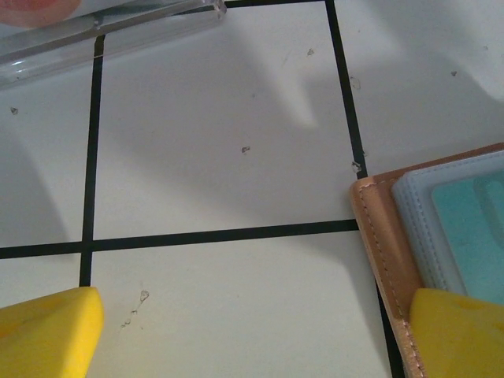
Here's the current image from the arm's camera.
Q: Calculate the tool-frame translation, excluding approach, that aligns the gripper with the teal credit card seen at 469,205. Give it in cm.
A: Shift 6.9 cm to the right and 2.4 cm up.
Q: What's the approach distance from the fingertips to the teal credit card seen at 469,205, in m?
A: Something like 0.019 m.
